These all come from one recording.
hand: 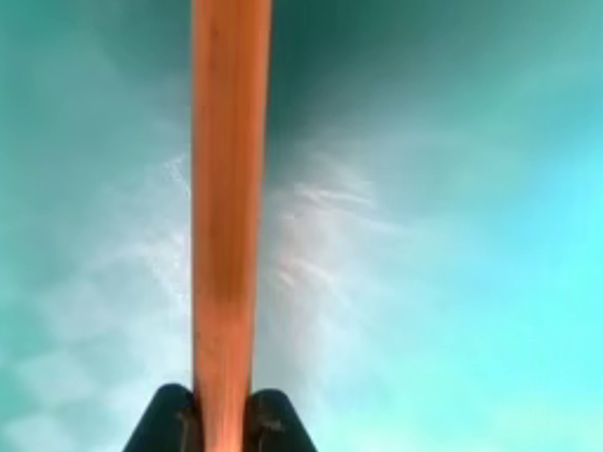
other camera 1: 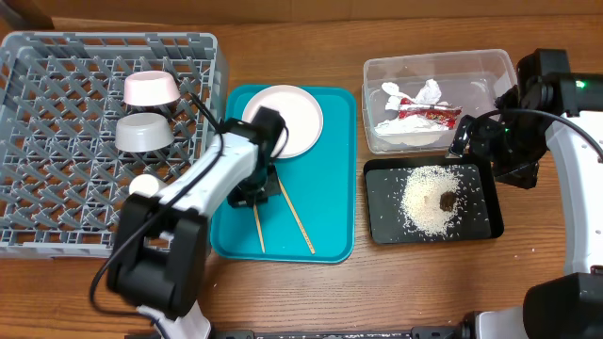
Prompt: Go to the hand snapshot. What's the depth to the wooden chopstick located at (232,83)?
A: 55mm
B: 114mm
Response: B: 114mm

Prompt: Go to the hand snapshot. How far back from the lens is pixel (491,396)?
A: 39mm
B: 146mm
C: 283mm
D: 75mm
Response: B: 146mm

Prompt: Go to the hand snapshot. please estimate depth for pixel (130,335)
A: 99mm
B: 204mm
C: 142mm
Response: C: 142mm

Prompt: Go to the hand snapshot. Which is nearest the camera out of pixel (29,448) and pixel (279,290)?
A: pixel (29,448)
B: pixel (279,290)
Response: B: pixel (279,290)

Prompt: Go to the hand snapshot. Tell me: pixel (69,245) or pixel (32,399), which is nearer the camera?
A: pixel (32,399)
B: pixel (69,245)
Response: B: pixel (69,245)

